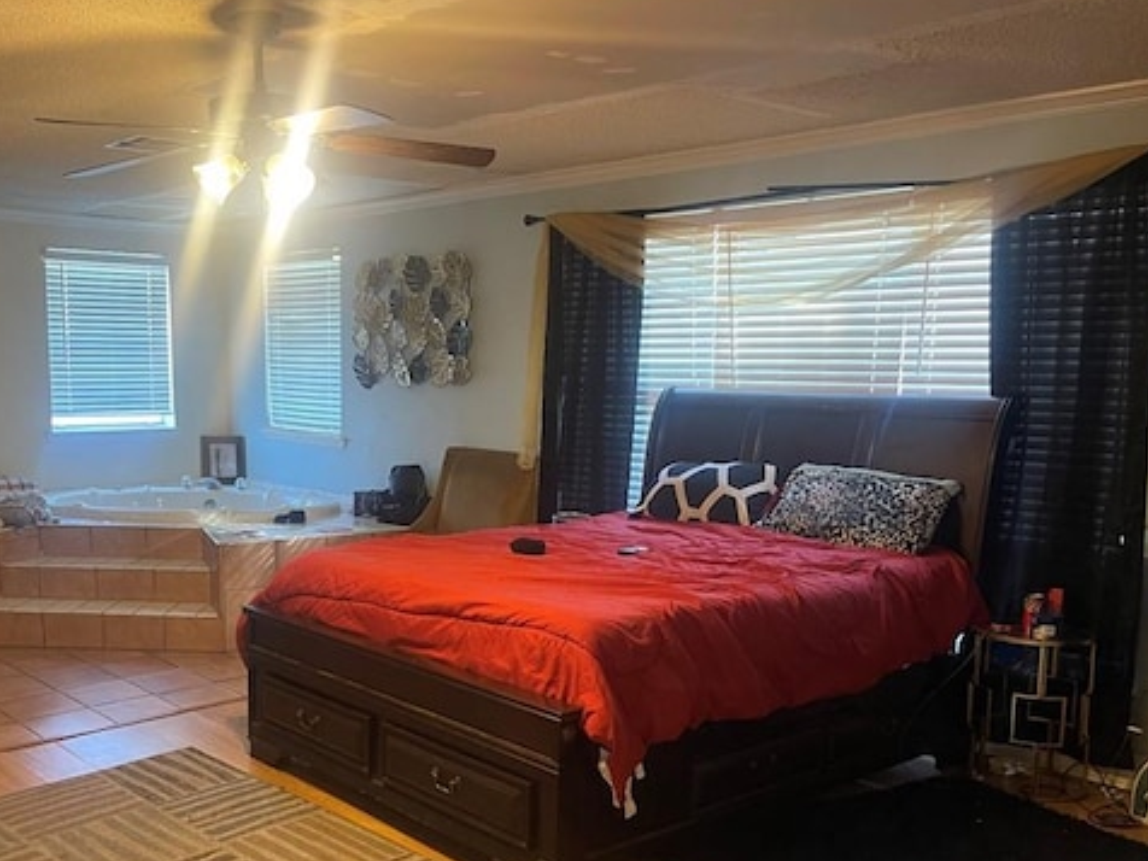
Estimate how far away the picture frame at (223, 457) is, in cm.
760.5
